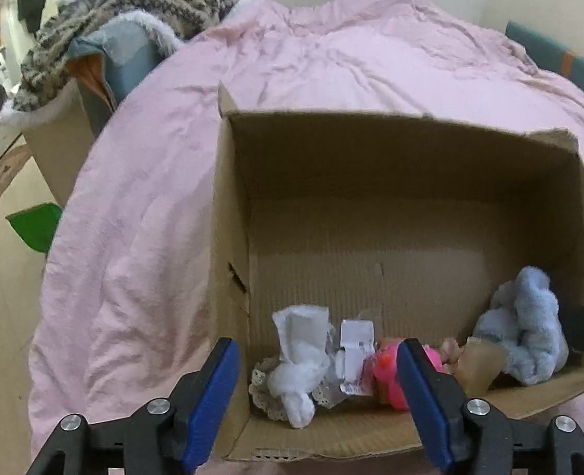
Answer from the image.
- What's the range from the camera to the spot at (272,273)? Roughly is fine. Spell it out.
- twenty-five centimetres
- Which one is less deep in the scene, the cardboard box near (404,155) or the bed near (140,217)?
- the cardboard box
- How far away does the spot at (545,230) sit from the point where this was shot? Roughly is fine. Spell it out.
- twenty-three centimetres
- Work out how far the spot at (56,234) is from the camera's viewpoint. Roughly is fine. Spell it out.
- twenty-nine centimetres
- Next: the spot at (252,72) or the spot at (385,432), which is closer to the camera?
- the spot at (385,432)
